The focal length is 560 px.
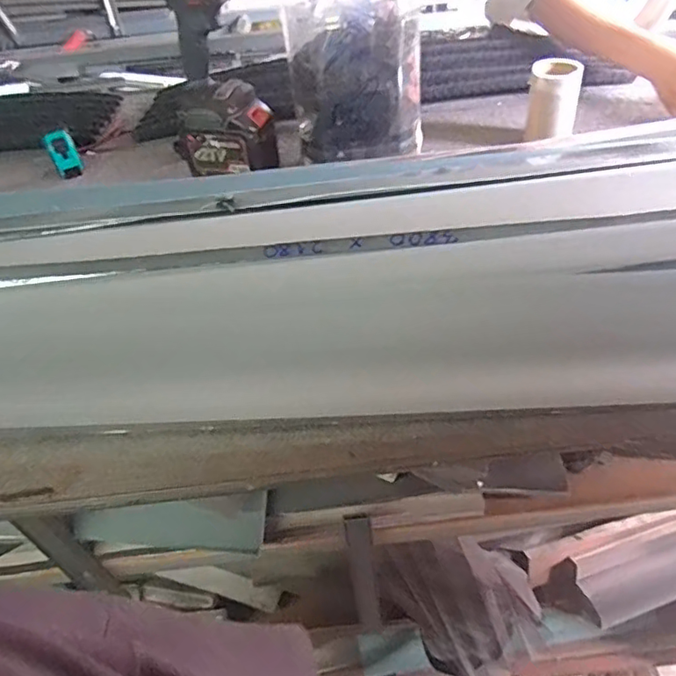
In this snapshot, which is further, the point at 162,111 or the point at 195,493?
the point at 162,111

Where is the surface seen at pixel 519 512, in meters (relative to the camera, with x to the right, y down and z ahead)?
(0.214, 0.205, 0.668)

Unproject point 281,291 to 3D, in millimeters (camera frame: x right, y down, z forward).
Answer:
(-50, -41, 494)

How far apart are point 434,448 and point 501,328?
120 mm

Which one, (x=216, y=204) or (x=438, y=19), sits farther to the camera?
(x=438, y=19)

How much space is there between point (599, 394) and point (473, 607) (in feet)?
1.57

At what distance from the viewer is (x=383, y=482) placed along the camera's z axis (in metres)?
0.64

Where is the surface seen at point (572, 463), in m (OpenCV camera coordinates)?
(0.287, 0.152, 0.686)

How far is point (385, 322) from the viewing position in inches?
19.14

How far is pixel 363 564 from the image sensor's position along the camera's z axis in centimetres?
80.1

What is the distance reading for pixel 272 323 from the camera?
485 mm

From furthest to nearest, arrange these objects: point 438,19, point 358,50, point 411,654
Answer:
point 438,19 → point 411,654 → point 358,50

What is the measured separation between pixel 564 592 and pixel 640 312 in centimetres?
58.6

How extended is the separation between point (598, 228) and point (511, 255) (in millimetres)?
89

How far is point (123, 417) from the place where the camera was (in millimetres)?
465

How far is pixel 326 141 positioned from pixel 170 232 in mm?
227

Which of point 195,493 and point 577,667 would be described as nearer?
point 195,493

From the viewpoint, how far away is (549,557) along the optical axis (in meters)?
0.88

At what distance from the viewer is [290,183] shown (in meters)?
0.64

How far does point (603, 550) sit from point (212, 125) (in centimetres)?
84.5

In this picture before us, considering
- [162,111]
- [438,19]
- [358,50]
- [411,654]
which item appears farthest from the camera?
[438,19]

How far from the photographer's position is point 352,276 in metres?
0.52

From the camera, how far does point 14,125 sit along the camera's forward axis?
0.92 metres
